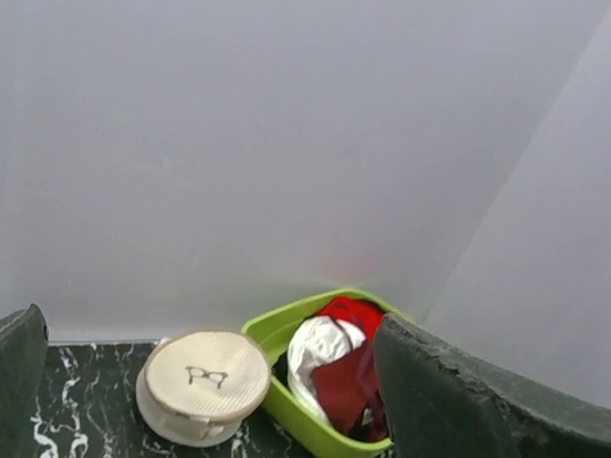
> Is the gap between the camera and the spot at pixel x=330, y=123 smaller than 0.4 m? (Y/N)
N
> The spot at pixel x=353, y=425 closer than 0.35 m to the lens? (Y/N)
N
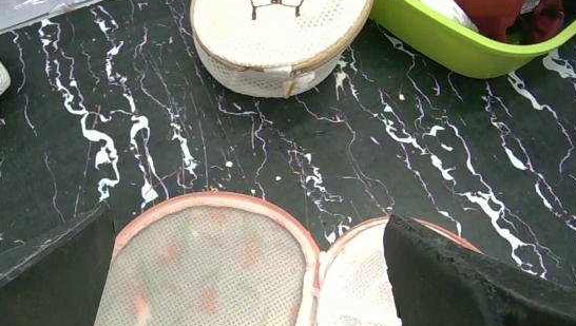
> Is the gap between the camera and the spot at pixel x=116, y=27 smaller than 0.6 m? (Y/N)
Y
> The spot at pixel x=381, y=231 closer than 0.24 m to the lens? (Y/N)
N
